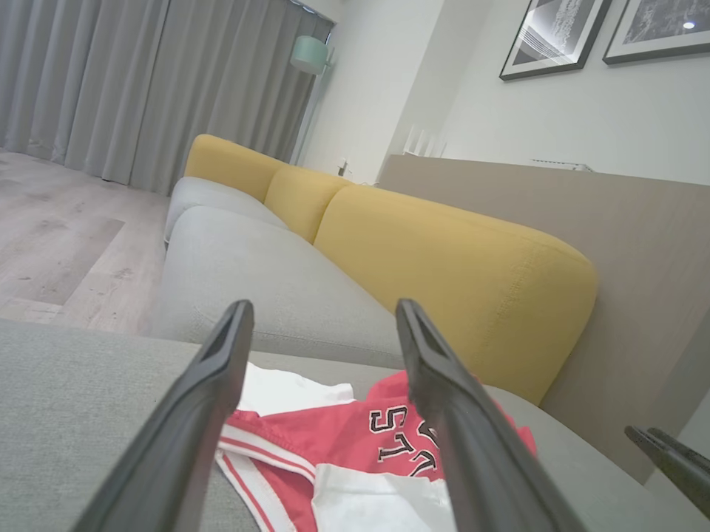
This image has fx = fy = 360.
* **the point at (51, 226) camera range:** 1.51 m
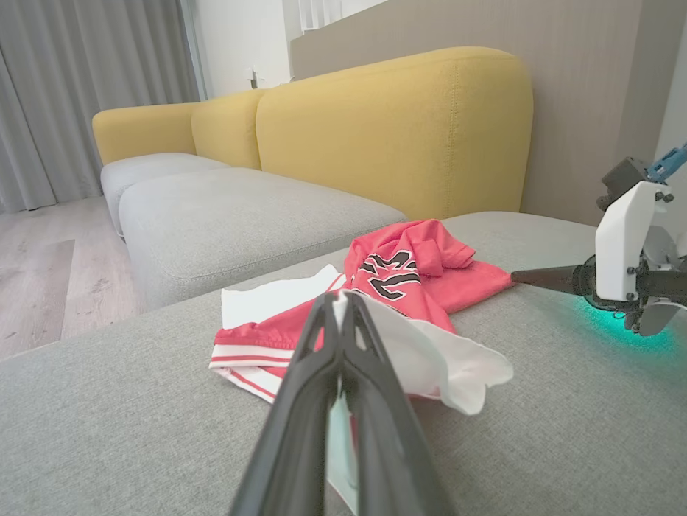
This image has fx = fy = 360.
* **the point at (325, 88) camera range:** 1.13 m
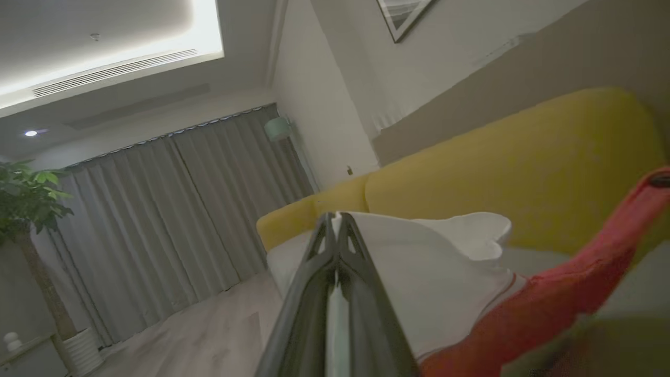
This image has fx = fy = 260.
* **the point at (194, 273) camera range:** 3.00 m
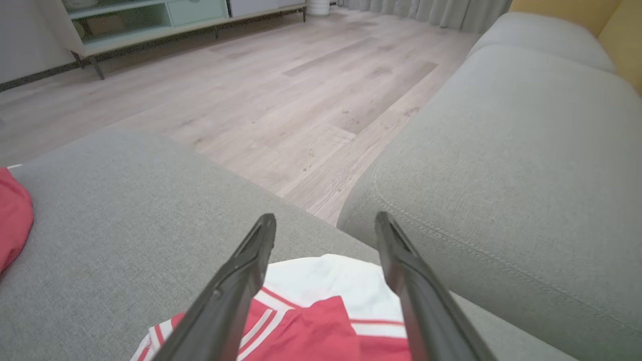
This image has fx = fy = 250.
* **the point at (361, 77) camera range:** 1.51 m
